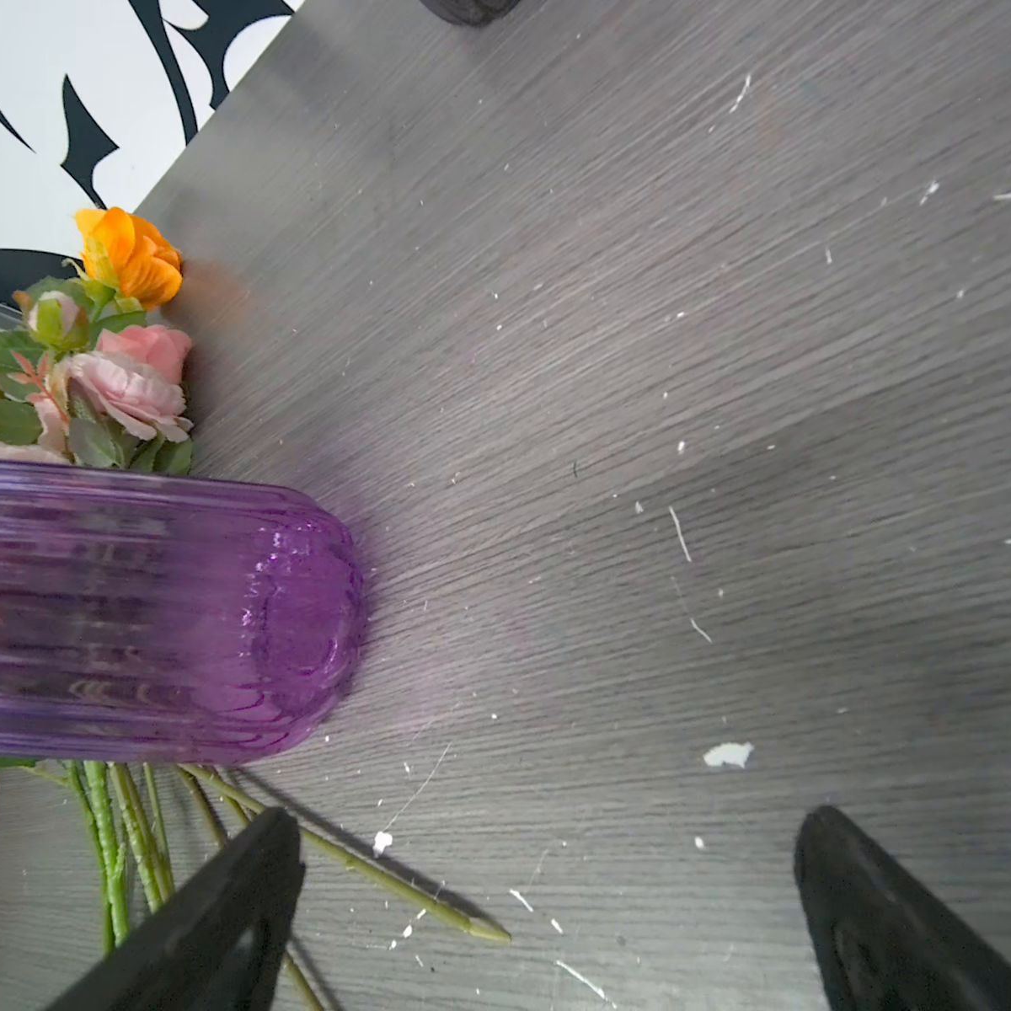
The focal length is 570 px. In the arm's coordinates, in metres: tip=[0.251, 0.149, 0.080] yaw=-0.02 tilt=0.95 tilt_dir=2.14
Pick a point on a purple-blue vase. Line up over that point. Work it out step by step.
Purple-blue vase: pixel (18, 608)
Going straight down, the gripper lands at: (712, 778)
Gap right in the picture ≈ -0.167 m
Gap up in the picture ≈ 0.043 m
Picture right, in the arm's axes = (cos(yaw), sin(yaw)) = (cos(-0.02), sin(-0.02)) = (1.000, -0.020)
Picture up, in the arm's axes = (-sin(yaw), cos(yaw)) = (0.020, 1.000)
Move = gap right · picture right + gap up · picture up = -0.167 · (1.000, -0.020) + 0.043 · (0.020, 1.000) = (-0.166, 0.046) m
Target = tip + move = (0.251, 0.149) + (-0.166, 0.046) = (0.085, 0.195) m
Length of the move = √((-0.166)² + 0.046²) = 0.172 m
Lined up already (within 0.02 m)? 0.172 ≥ 0.02, so no
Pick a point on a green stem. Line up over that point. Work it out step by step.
Green stem: pixel (478, 928)
Going straight down, the gripper lands at: (712, 778)
Gap right in the picture ≈ -0.079 m
Gap up in the picture ≈ -0.047 m
Picture right, in the arm's axes = (cos(yaw), sin(yaw)) = (cos(-0.02), sin(-0.02)) = (1.000, -0.020)
Picture up, in the arm's axes = (-sin(yaw), cos(yaw)) = (0.020, 1.000)
Move = gap right · picture right + gap up · picture up = -0.079 · (1.000, -0.020) + (-0.047) · (0.020, 1.000) = (-0.080, -0.045) m
Target = tip + move = (0.251, 0.149) + (-0.080, -0.045) = (0.171, 0.104) m
Length of the move = √((-0.080)² + (-0.045)²) = 0.092 m
Lined up already (within 0.02 m)? 0.092 ≥ 0.02, so no
